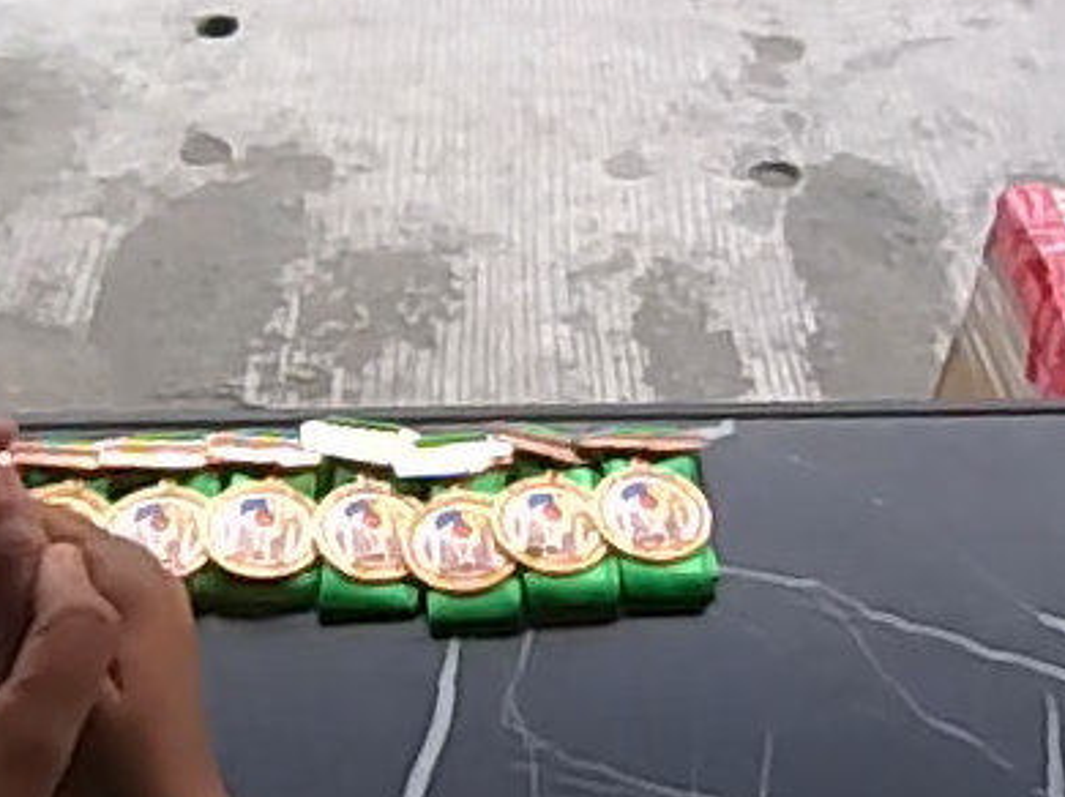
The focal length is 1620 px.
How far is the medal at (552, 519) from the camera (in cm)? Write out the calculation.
Endpoints: (496, 525), (600, 526)
Physical size ≈ 3.3 cm
Size in the image = √((600 - 496)² + (526 - 525)²) = 104 px
Distance from the camera = focal length × physical size / size in the image = 1620 × 3.3 / 104 = 51.4 cm
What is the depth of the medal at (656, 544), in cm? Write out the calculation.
Endpoints: (656, 457), (656, 614)
Physical size ≈ 5.1 cm
Size in the image = 614 - 457 = 157 px
Distance from the camera = focal length × physical size / size in the image = 1620 × 5.1 / 157 = 52.6 cm
